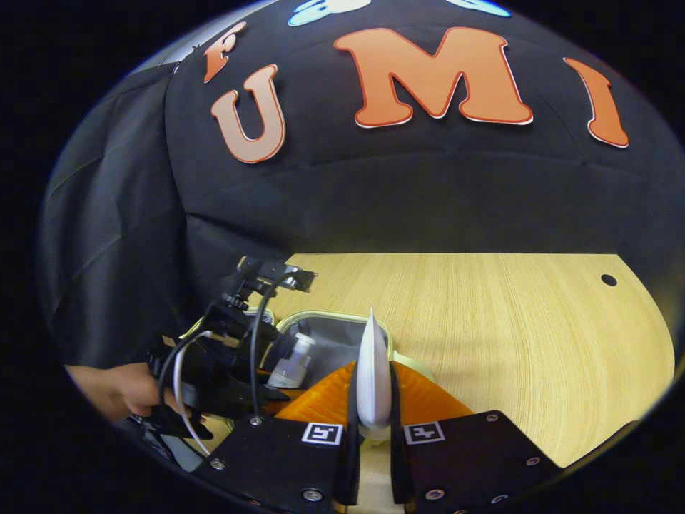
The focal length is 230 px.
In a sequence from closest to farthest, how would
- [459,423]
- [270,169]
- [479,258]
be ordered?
[459,423] → [479,258] → [270,169]

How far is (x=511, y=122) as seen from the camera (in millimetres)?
278

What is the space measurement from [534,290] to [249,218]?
89.2cm

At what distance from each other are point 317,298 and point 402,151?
0.453 metres

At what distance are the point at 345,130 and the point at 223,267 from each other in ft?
2.416

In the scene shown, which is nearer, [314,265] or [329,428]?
[329,428]

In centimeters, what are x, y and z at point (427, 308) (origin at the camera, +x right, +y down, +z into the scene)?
(17.8, 12.3, 44.7)

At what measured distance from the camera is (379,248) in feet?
2.181

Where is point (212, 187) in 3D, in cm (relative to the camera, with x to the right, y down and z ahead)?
(-49.4, -29.3, 72.0)

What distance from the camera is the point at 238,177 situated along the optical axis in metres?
0.649

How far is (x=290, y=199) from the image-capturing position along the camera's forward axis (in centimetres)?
64.3

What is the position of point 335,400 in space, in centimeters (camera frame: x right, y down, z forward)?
(-0.6, 7.7, 9.0)

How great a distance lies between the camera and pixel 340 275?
25.72 inches

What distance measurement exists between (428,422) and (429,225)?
0.545 metres

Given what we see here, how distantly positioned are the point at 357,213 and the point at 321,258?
0.796 ft

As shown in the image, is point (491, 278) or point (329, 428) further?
point (491, 278)

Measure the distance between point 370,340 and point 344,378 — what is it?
0.030m

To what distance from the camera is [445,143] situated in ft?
1.252

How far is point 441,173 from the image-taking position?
43.5 centimetres

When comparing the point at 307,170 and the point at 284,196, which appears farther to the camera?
the point at 284,196

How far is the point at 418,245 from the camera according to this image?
60.6cm

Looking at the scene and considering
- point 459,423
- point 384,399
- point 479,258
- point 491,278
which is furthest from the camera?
point 479,258

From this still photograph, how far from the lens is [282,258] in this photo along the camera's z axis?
0.858 metres
